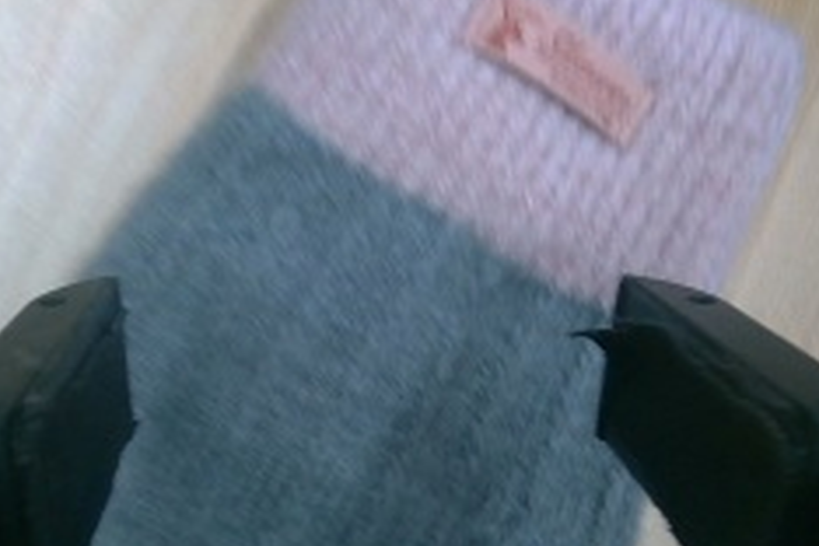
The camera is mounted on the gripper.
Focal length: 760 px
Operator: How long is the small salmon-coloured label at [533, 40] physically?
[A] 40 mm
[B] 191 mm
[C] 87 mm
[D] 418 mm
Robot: [A] 40 mm
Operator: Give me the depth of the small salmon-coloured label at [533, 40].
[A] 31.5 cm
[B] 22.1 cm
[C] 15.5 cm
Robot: [C] 15.5 cm
